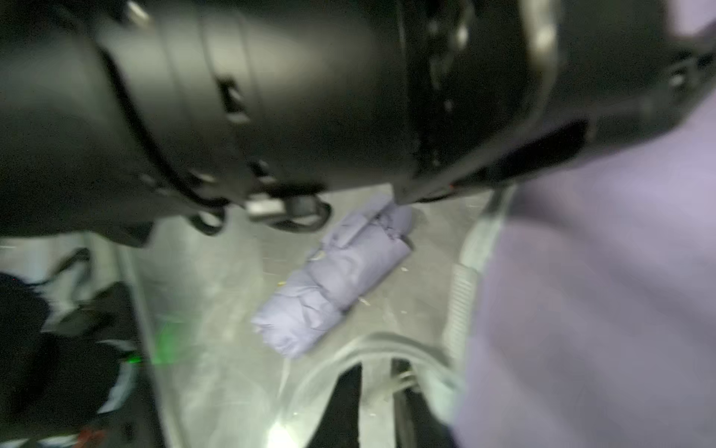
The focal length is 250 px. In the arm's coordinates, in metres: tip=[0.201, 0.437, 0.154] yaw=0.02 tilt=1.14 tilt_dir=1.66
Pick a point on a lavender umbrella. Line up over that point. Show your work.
Lavender umbrella: at (333, 280)
Going straight down, the gripper lands at: (395, 398)
Error right in the picture ≈ -0.045 m
Error up in the picture ≈ 0.075 m
Picture right, in the arm's axes = (cos(yaw), sin(yaw)) = (cos(0.02), sin(0.02)) = (1.000, 0.020)
Picture up, in the arm's axes = (-sin(yaw), cos(yaw)) = (-0.020, 1.000)
Move = error right × picture right + error up × picture up = -0.045 × (1.000, 0.020) + 0.075 × (-0.020, 1.000) = (-0.046, 0.074) m
Target = tip + move = (0.201, 0.437) + (-0.046, 0.074) = (0.155, 0.511) m
Distance to move = √((-0.046)² + 0.074²) = 0.087 m
Already lined up (within 0.02 m)? 0.087 ≥ 0.02, so no
